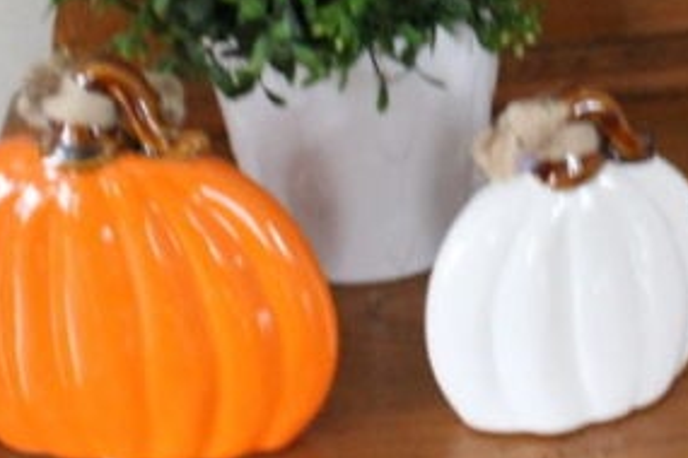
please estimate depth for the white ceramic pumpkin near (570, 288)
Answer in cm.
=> I'd estimate 99.5 cm.
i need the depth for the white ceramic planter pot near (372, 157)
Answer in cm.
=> Estimated at 107.3 cm.
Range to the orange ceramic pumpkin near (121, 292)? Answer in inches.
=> Maybe 38.9 in.
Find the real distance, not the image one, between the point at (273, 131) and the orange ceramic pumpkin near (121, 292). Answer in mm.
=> Close to 102 mm.
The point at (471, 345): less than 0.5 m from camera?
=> No
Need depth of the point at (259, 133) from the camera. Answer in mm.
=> I'd say 1072 mm.
